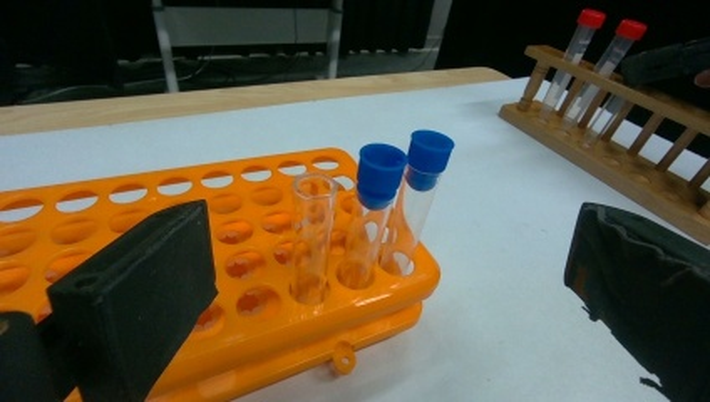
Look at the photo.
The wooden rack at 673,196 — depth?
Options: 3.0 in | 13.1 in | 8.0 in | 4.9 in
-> 13.1 in
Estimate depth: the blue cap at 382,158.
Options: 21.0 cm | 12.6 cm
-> 12.6 cm
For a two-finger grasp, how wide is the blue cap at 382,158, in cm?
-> 1.5 cm
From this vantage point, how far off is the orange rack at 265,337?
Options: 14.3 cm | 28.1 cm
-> 14.3 cm
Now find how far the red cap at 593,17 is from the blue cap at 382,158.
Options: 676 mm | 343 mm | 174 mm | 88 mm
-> 343 mm
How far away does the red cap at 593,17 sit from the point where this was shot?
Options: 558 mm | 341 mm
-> 341 mm
